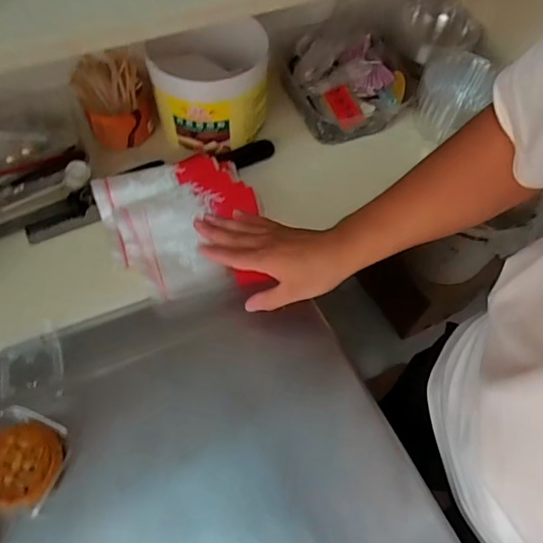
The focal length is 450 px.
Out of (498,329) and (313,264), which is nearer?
(498,329)

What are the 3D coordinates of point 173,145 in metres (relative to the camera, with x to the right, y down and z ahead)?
(-0.128, -0.164, 0.582)

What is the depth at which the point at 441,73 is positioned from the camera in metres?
0.63

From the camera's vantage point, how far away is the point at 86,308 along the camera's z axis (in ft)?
1.62

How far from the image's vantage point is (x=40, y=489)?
384mm

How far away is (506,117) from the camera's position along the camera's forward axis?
32.7 centimetres

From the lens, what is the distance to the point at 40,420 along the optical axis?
409mm

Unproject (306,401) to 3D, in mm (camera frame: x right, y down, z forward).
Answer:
(40, 148, 506)

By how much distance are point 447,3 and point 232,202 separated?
452 millimetres

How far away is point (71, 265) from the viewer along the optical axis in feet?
1.69

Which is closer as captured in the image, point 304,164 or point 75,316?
point 75,316

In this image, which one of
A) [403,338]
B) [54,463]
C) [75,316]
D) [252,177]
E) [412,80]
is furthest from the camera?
[403,338]

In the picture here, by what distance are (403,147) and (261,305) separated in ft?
1.09

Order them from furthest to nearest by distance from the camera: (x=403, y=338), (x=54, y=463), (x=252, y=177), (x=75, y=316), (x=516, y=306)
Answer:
(x=403, y=338), (x=252, y=177), (x=75, y=316), (x=54, y=463), (x=516, y=306)

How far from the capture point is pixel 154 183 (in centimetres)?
51.9

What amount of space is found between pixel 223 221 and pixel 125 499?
11.33 inches

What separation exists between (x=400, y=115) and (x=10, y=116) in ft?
1.64

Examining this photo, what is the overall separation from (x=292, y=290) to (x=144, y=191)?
0.21 m

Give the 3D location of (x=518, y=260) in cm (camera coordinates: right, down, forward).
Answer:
(21.2, -0.9, 38.8)

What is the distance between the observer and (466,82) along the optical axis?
63.0 cm

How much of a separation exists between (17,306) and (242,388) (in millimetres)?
266

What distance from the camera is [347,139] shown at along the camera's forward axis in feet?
2.01

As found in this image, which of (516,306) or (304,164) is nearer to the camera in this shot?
(516,306)
